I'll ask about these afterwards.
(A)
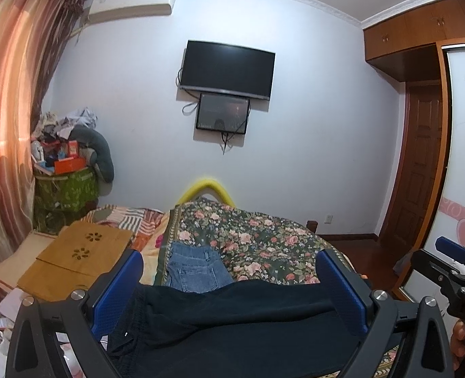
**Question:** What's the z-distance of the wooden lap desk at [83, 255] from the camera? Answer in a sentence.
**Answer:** The camera is 0.61 m from the wooden lap desk at [83, 255].

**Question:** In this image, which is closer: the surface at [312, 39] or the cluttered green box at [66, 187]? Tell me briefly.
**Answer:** That would be the cluttered green box at [66, 187].

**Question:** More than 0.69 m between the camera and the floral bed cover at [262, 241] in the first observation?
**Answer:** Yes

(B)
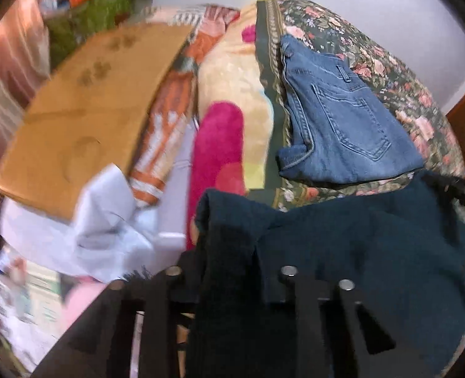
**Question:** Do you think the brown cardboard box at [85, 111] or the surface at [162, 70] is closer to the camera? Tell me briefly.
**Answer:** Looks like the brown cardboard box at [85, 111].

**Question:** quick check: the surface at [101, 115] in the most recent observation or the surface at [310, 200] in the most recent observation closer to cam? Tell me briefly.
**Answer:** Closer: the surface at [310, 200] in the most recent observation

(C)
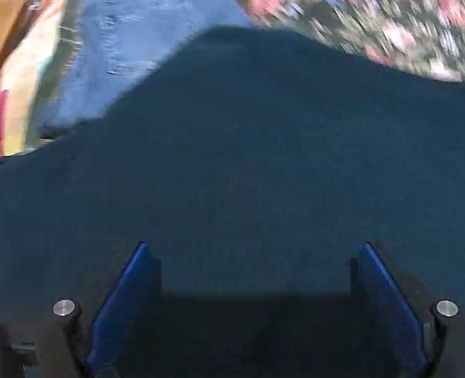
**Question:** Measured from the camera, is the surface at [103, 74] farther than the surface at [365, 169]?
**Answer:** Yes

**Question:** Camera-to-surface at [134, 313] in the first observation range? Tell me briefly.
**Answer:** 0.37 m.

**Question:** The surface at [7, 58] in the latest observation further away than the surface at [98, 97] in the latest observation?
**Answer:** Yes

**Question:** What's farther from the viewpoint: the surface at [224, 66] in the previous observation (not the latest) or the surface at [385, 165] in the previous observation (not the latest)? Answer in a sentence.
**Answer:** The surface at [224, 66] in the previous observation (not the latest) sits farther back.

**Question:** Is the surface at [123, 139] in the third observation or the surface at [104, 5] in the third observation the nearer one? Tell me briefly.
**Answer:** the surface at [123, 139] in the third observation

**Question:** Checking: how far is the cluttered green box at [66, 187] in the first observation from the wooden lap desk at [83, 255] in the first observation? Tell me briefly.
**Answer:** roughly 0.88 m

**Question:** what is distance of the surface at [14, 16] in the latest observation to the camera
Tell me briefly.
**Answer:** It's about 0.43 m away.

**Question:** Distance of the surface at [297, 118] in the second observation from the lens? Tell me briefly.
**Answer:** 0.22 m from the camera.

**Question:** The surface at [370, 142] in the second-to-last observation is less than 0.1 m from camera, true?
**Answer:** No

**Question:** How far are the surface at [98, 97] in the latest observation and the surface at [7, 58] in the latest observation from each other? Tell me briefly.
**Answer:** Just about 0.35 m.

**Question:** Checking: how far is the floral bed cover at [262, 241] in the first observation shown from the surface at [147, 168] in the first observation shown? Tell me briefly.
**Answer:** 1.23 m

